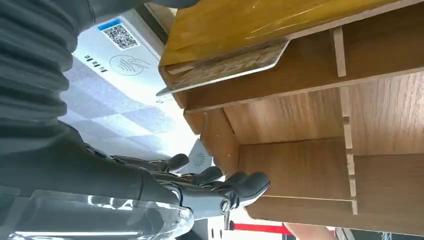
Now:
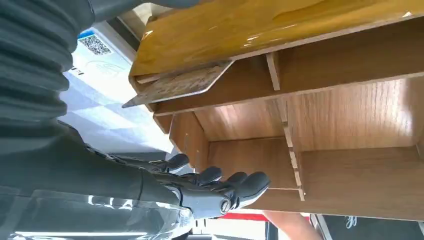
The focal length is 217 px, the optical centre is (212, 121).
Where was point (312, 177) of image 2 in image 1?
[365, 186]
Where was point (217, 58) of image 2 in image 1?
[270, 37]
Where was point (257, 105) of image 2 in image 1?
[299, 102]
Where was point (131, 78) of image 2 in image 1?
[162, 68]
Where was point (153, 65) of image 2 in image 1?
[188, 52]
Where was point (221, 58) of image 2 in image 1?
[275, 37]
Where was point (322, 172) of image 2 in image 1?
[377, 181]
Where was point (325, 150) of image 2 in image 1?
[379, 155]
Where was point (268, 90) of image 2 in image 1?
[331, 77]
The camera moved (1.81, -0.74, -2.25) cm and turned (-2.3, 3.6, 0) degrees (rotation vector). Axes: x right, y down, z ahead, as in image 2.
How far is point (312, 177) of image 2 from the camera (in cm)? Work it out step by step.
Match in image 1: (365, 186)
Lens distortion: small
Corrected for the turn = (365, 186) rotated by (2.3, -3.6, 0) degrees = (344, 174)
Shift in x = 344 - 312 = 32 px
Pixels from centre = 344 - 212 = 132 px
Depth = (focal length · move right - pixels from centre · move ahead) / shift = (217 · 1.81 - 132 · (-2.25)) / 32 = (392.77 - (-297)) / 32 = 689.77 / 32 = 21.6 cm
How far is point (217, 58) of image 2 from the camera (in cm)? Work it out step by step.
Match in image 1: (270, 37)
Lens distortion: small
Corrected for the turn = (270, 37) rotated by (2.3, -3.6, 0) degrees = (256, 28)
Shift in x = 256 - 217 = 39 px
Pixels from centre = 256 - 212 = 44 px
Depth = (focal length · move right - pixels from centre · move ahead) / shift = (217 · 1.81 - 44 · (-2.25)) / 39 = (392.77 - (-99)) / 39 = 491.77 / 39 = 12.6 cm
